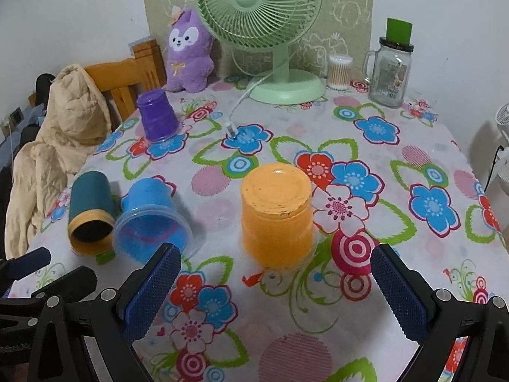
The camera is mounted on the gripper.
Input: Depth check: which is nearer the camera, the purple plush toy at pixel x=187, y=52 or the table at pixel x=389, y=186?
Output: The table is closer to the camera.
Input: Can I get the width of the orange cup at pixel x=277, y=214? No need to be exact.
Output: About 5 centimetres.
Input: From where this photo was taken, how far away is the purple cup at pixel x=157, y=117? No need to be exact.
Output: About 33 centimetres from the camera.
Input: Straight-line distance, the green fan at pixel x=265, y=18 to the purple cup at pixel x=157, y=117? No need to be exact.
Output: Around 23 centimetres, point to point.
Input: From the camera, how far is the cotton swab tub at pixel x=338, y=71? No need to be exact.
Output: 45 centimetres from the camera.
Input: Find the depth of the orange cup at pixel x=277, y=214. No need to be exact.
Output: 15 centimetres.
